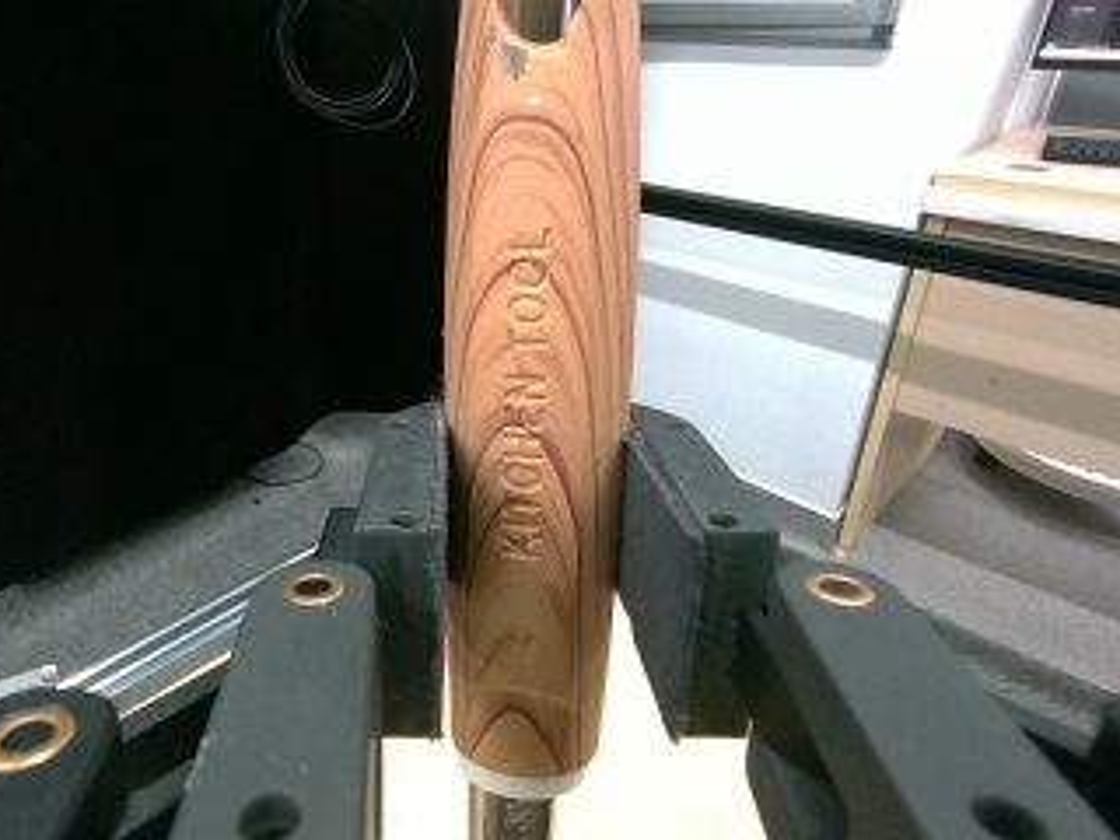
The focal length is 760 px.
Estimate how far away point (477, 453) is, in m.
0.094
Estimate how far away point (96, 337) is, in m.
1.296
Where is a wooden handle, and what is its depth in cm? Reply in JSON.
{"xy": [544, 141], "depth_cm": 8.6}
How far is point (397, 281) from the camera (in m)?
1.701
